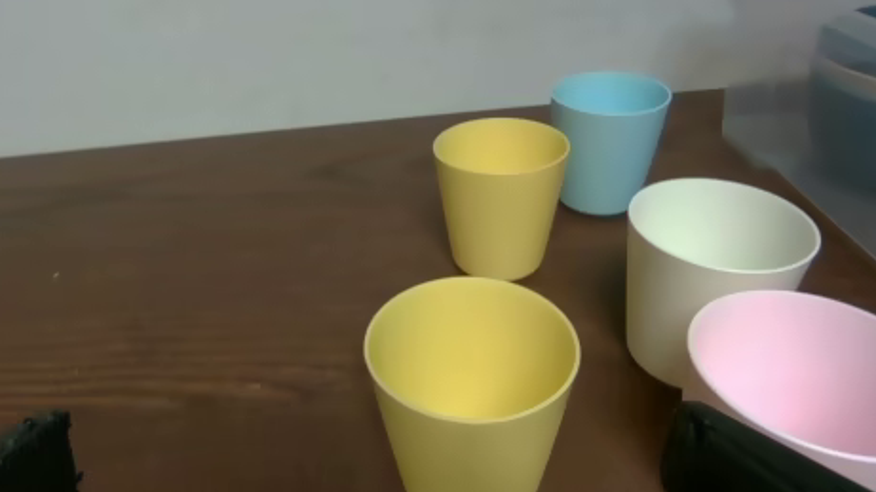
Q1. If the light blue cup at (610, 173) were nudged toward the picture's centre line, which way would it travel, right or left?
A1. Left

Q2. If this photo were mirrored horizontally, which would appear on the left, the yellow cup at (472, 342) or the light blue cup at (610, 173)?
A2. The light blue cup

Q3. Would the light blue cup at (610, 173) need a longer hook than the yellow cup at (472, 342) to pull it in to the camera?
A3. Yes

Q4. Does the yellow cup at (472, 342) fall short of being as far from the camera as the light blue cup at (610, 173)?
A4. Yes

